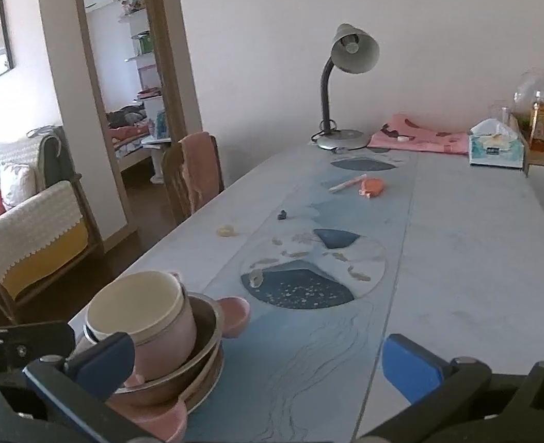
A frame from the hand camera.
> Which has the larger distance to the camera, point (302, 18) or point (25, 47)?
(A) point (25, 47) (B) point (302, 18)
(A) point (25, 47)
> Tell me if point (482, 60) is nearer to the camera than 200 cm.
(A) No (B) Yes
(B) Yes
> From this vantage point, how far off is point (395, 85)?
(A) 63 cm (B) 128 cm (C) 31 cm
(B) 128 cm
